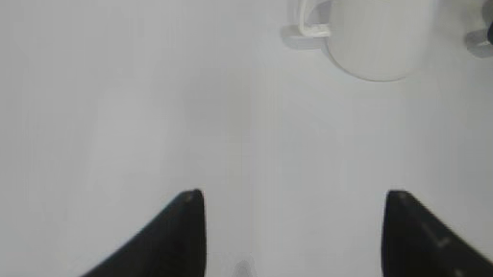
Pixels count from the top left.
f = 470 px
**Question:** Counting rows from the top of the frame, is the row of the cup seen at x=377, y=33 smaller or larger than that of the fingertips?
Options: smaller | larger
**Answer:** smaller

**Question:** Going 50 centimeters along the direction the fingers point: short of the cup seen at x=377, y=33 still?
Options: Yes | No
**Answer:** No

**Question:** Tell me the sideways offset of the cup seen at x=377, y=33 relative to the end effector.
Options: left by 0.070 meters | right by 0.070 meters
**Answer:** right by 0.070 meters

